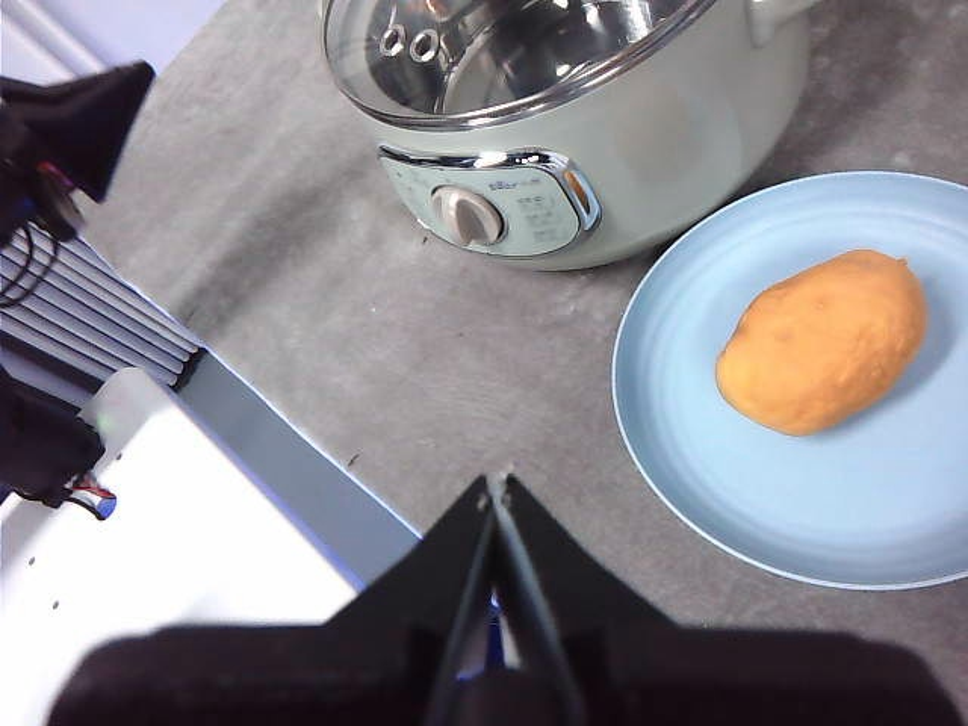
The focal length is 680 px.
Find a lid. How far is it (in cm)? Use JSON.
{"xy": [431, 64], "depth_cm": 41.2}
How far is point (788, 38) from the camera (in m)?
0.32
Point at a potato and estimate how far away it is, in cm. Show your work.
Position in the image: (825, 341)
Opposite edges: (788, 279), (860, 410)
Size in pixels = sqrt((860 - 788)^2 + (410 - 279)^2) = 149 px
True size: about 6.2 cm
Distance = focal length * true size / size in pixels = 680 * 6.2 / 149 = 28.3 cm
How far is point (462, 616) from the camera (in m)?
0.09
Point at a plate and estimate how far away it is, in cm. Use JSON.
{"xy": [858, 502], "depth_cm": 28.9}
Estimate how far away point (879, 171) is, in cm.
33.1
